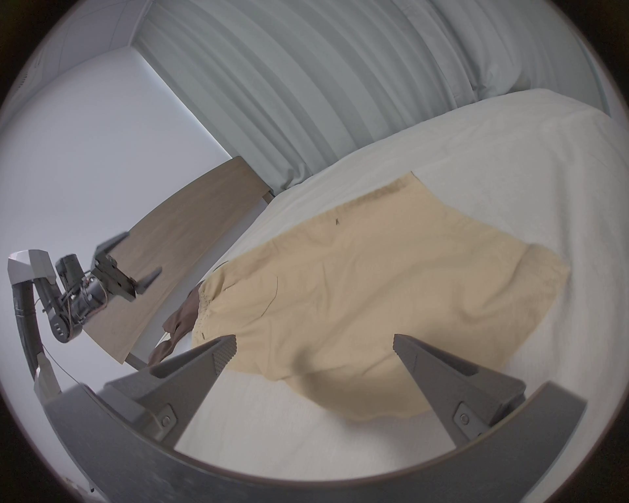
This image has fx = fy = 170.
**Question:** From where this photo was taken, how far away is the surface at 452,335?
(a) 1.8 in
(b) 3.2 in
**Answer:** b

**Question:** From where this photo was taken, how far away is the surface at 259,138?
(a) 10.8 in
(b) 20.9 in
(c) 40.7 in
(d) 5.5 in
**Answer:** c

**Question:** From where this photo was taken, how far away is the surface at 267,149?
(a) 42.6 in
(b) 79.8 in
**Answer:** a

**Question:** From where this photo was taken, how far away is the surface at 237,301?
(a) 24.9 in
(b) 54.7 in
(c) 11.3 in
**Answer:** c

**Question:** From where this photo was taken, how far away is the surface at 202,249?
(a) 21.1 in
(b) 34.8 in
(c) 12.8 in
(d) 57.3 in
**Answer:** b

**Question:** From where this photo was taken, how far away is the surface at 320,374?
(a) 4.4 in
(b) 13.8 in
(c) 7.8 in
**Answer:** a

